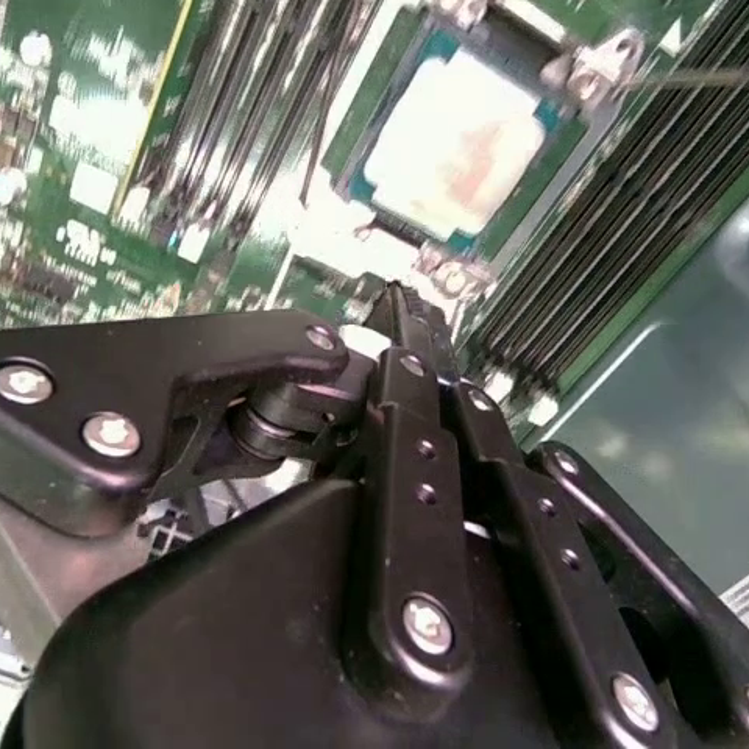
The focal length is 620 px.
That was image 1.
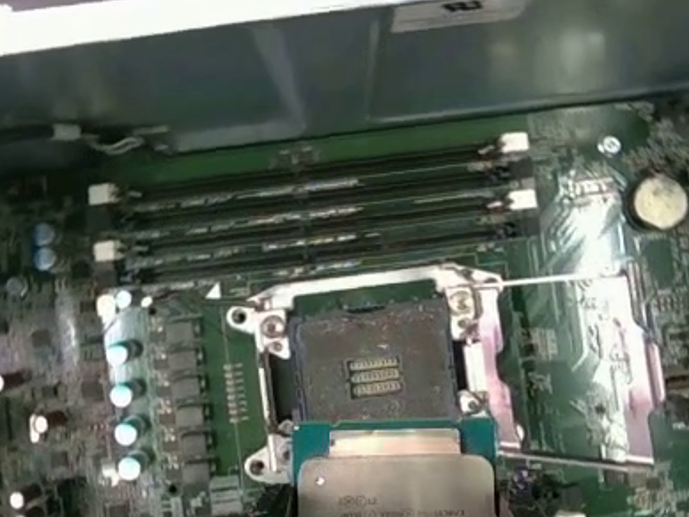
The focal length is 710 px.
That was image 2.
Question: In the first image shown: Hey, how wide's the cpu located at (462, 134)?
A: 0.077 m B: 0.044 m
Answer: B: 0.044 m

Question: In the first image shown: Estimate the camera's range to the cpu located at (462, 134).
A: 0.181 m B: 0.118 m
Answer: A: 0.181 m

